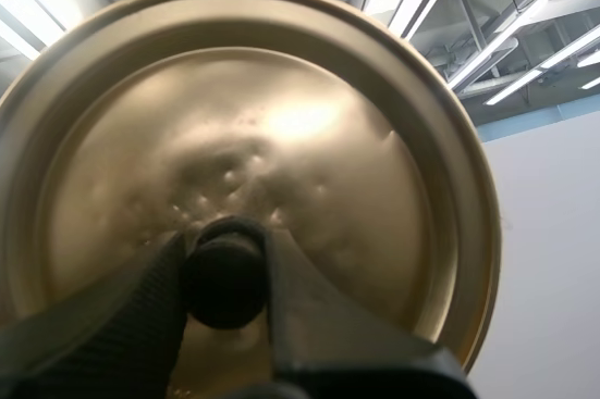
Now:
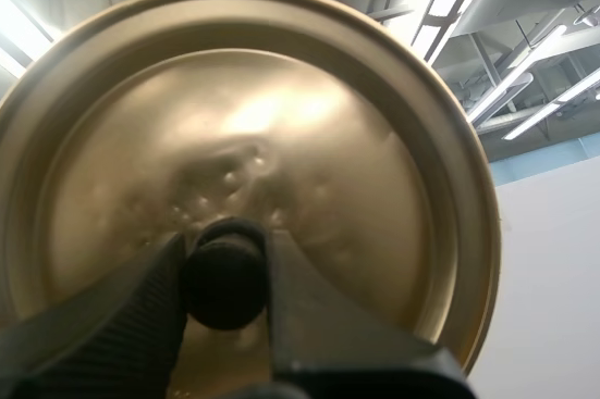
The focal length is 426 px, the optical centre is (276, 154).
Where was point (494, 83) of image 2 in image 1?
[480, 47]
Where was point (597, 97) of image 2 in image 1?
[578, 64]
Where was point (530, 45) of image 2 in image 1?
[518, 9]
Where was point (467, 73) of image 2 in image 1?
[454, 36]
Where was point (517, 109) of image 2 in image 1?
[501, 74]
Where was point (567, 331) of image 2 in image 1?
[535, 283]
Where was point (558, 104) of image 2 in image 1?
[540, 71]
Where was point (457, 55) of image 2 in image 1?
[445, 17]
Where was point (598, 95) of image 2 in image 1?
[579, 62]
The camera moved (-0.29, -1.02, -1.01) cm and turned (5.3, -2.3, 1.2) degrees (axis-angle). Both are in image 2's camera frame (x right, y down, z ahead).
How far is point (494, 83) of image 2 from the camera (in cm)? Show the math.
In image 1: (480, 47)
Lens distortion: small
Corrected for the turn = (480, 47) rotated by (-5.3, 2.3, -1.2) degrees = (495, 82)
Shift in x = 495 - 494 = 1 px, too small to triangulate
Depth by eye ~ 344.6 cm
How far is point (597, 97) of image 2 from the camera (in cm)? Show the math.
In image 1: (578, 64)
Lens distortion: small
Corrected for the turn = (578, 64) rotated by (-5.3, 2.3, -1.2) degrees = (598, 96)
Shift in x = 598 - 597 = 1 px, too small to triangulate
Depth by eye ~ 439.3 cm
